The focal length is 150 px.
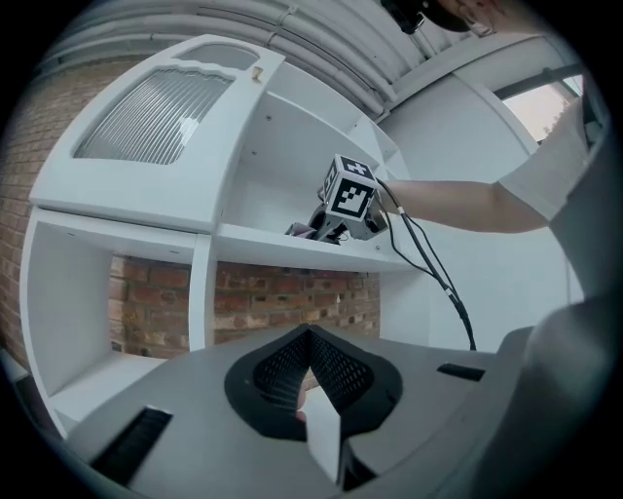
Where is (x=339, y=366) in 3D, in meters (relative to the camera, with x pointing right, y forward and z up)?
(0.016, 0.070, -0.067)

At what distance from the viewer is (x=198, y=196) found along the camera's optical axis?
0.390ft

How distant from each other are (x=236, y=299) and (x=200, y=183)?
37.6 cm

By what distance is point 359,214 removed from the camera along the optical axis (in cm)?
21.9

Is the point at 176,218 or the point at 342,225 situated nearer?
the point at 176,218

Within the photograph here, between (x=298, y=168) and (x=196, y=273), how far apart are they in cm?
44.8

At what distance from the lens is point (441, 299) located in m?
0.624

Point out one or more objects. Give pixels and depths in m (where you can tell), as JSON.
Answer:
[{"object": "cloth", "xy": [304, 231], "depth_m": 0.294}, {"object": "shelf", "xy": [282, 249]}]

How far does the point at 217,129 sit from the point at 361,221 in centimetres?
24.6

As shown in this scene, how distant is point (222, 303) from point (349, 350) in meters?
0.432

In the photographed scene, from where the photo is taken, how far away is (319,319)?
560 mm

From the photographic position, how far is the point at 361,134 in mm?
508

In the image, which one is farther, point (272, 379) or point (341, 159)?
point (341, 159)

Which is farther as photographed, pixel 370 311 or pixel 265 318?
pixel 370 311

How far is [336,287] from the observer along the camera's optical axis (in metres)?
0.638

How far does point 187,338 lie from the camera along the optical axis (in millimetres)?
301

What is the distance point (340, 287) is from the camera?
653 millimetres

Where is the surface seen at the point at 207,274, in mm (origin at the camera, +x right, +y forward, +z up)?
(-111, 137, -27)
